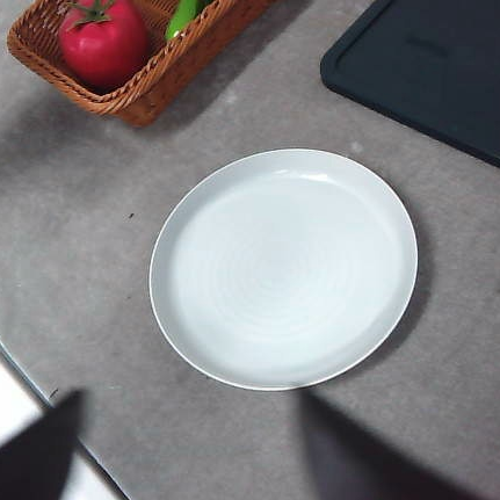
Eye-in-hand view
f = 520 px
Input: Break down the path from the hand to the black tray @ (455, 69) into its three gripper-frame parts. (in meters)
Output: Right 0.200 meters, then up 0.075 meters, then forward 0.319 meters
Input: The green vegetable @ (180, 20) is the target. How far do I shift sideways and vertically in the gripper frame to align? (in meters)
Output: Left 0.007 meters, then up 0.116 meters
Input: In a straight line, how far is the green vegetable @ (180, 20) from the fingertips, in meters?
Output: Roughly 0.426 meters
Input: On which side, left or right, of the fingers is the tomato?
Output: Left
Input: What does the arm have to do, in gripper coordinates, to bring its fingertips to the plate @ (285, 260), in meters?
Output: Right 0.070 meters, then down 0.053 meters, then forward 0.251 meters
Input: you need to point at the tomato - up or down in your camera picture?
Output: Up
